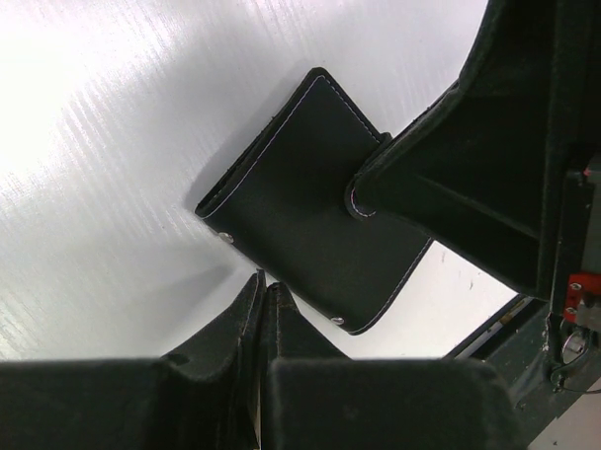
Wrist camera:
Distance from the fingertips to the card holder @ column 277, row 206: 3.5cm.
